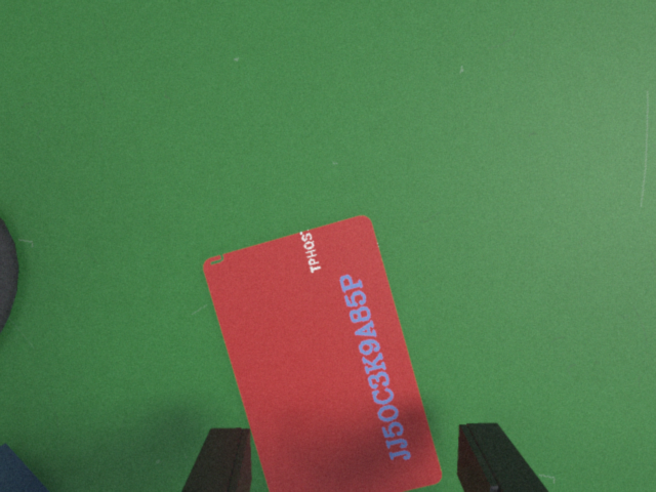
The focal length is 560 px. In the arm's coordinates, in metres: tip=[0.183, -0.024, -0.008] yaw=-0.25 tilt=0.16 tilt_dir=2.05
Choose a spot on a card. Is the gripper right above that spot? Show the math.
Card: at (323, 363)
Spot straight below the gripper: (357, 414)
Gap right in the picture: about -0.011 m
Gap up in the picture: about 0.016 m
Picture right, in the arm's axes = (cos(yaw), sin(yaw)) = (cos(-0.25), sin(-0.25)) = (0.969, -0.247)
Picture up, in the arm's axes = (-sin(yaw), cos(yaw)) = (0.247, 0.969)
Move = gap right * picture right + gap up * picture up = -0.011 * (0.969, -0.247) + 0.016 * (0.247, 0.969) = (-0.007, 0.018) m
Target = tip + move = (0.183, -0.024) + (-0.007, 0.018) = (0.176, -0.006) m
Length of the move = sqrt((-0.007)^2 + 0.018^2) = 0.019 m
Lined up (within 0.02 m)? 0.019 < 0.02, so yes
